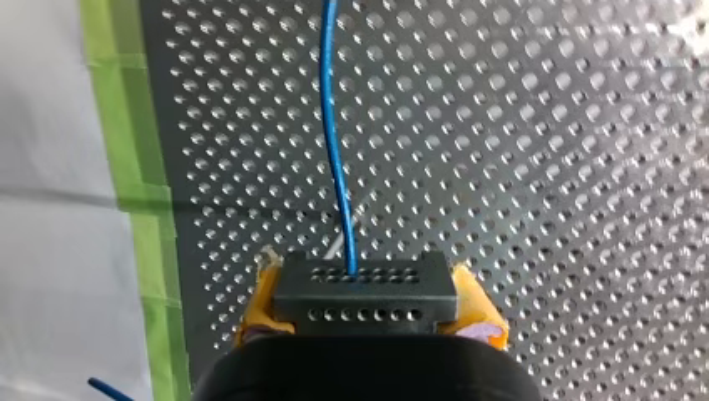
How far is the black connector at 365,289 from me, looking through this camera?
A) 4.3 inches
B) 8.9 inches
A

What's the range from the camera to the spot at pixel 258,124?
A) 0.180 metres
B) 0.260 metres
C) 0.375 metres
C

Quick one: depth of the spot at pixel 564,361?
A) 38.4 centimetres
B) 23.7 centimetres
A

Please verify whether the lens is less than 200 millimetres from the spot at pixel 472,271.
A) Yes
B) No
B

